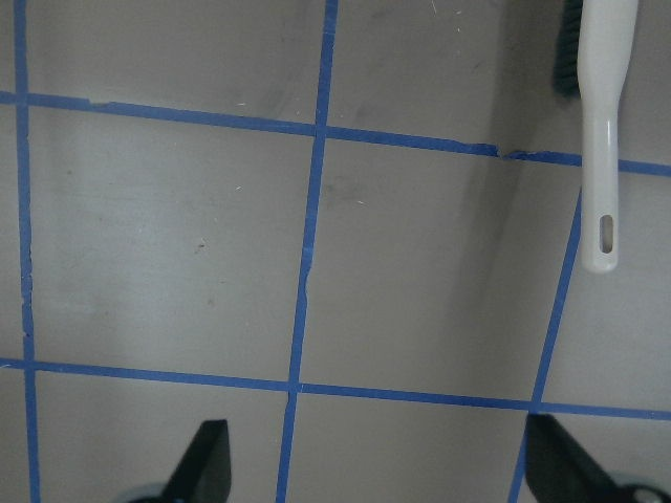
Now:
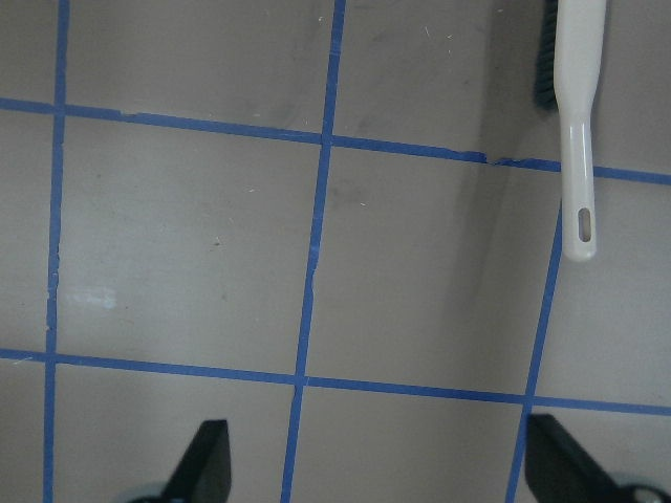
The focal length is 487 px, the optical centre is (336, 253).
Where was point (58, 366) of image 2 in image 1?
[37, 373]
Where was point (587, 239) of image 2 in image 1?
[608, 250]
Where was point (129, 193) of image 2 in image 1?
[104, 191]
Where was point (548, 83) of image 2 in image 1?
[571, 68]
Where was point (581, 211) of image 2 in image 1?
[603, 218]
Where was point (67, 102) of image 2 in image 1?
[30, 90]
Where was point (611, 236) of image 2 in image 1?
[631, 235]
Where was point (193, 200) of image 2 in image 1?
[174, 199]
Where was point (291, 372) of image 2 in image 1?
[285, 379]
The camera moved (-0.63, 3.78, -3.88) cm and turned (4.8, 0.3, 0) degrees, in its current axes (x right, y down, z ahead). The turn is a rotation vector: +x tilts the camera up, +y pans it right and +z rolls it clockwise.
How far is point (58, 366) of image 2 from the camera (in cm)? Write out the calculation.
Same point in image 1: (37, 373)
Lens distortion: small
Without the rotation = (37, 373) rotated by (-4.8, -0.3, 0) degrees = (26, 418)
Parallax in y = 418 − 366 = 52 px
Pixels from centre = 418 − 253 = 165 px
Depth = (focal length × move down − pixels from centre × move ahead) / parallax = (487 × 3.78 − 165 × (-3.88)) / 52 = (1840.86 − (-640.2)) / 52 = 2481.06 / 52 = 47.7 cm
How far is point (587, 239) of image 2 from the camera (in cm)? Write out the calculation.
Same point in image 1: (608, 250)
Lens distortion: small
Without the rotation = (608, 250) rotated by (-4.8, -0.3, 0) degrees = (605, 291)
Parallax in y = 291 − 239 = 52 px
Pixels from centre = 291 − 253 = 38 px
Depth = (focal length × move down − pixels from centre × move ahead) / parallax = (487 × 3.78 − 38 × (-3.88)) / 52 = (1840.86 − (-147.44)) / 52 = 1988.3 / 52 = 38.2 cm
